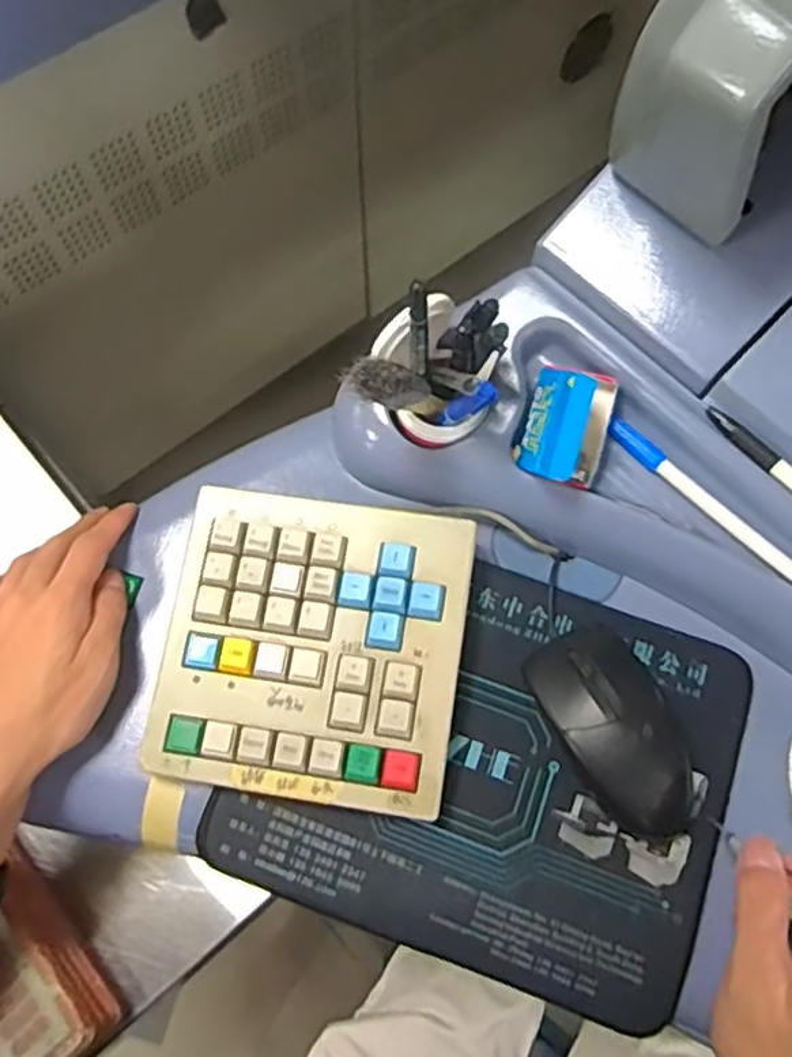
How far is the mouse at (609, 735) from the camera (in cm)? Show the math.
Edges: (563, 634), (681, 835)
Physical size ~ 12.0 cm
Size in pixels = sqrt((681 - 563)**2 + (835 - 634)**2) = 233 px
Focal length ~ 810 px
Distance = focal length * physical size / size in pixels = 810 * 12.0 / 233 = 41.7 cm
